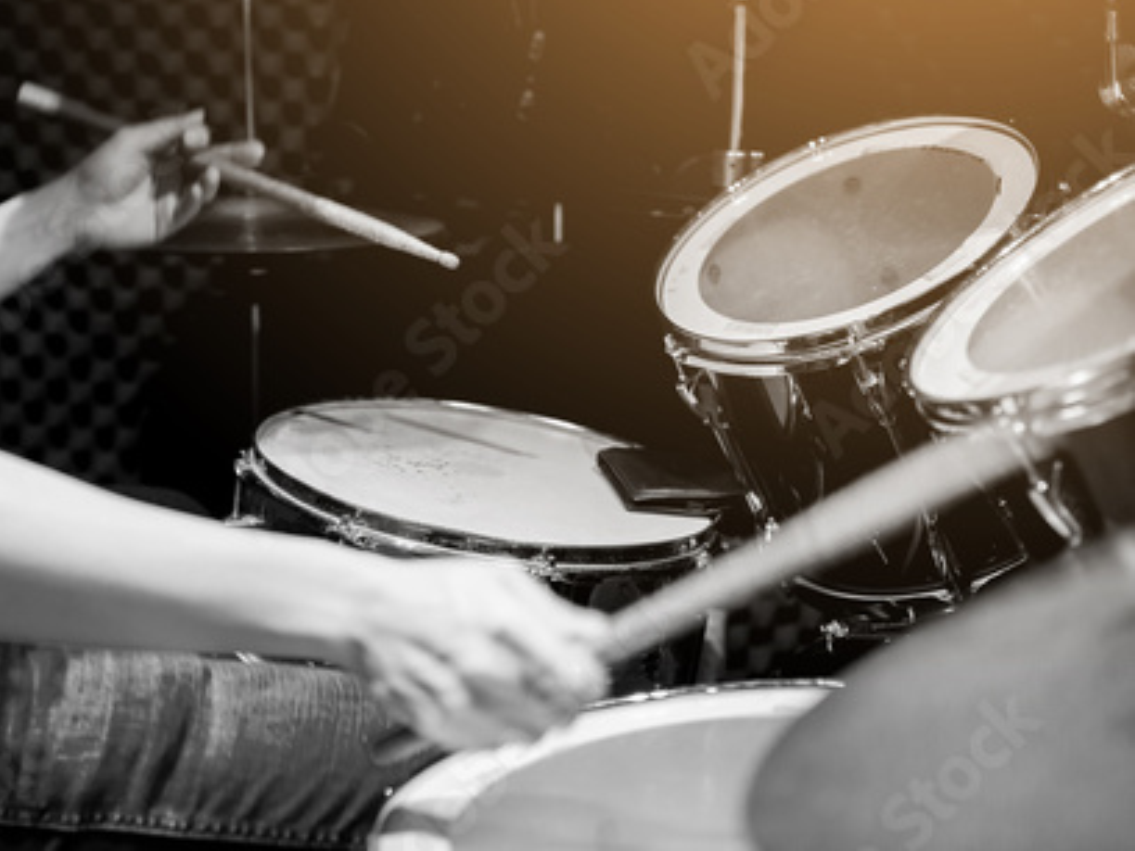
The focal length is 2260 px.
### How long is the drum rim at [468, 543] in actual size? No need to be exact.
~1 foot

